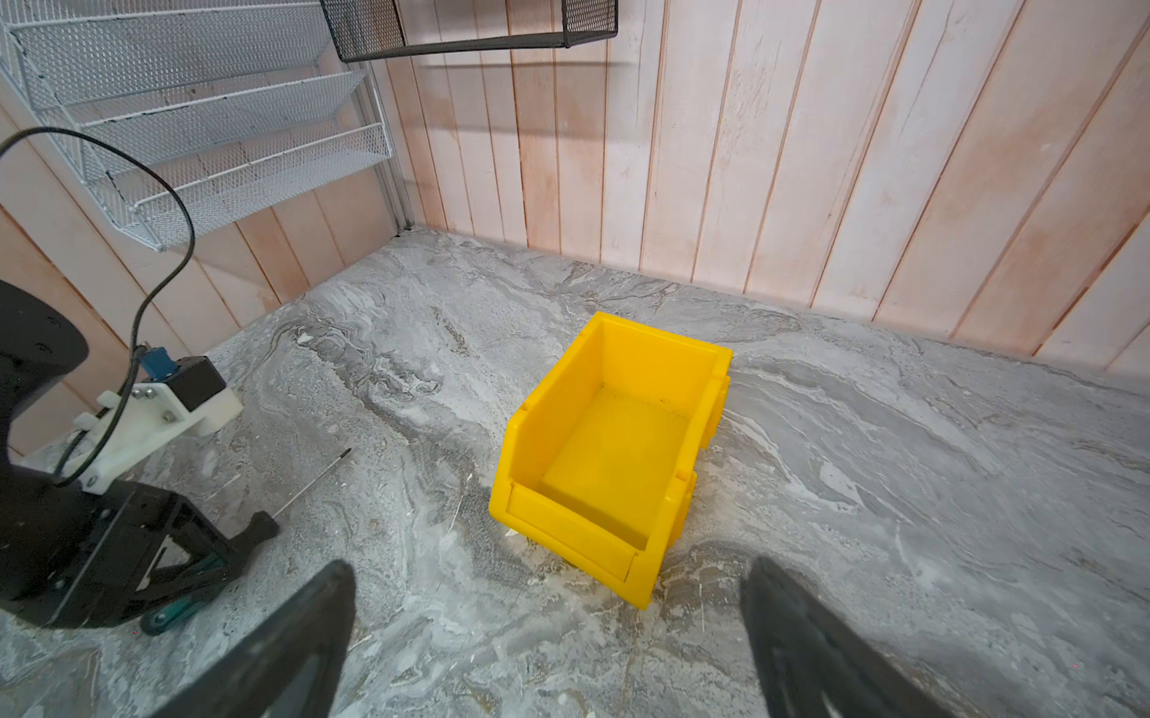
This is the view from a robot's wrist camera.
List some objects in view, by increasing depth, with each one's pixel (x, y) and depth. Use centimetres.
yellow plastic bin: [597, 462], 34.2 cm
white wire shelf: [223, 186], 46.4 cm

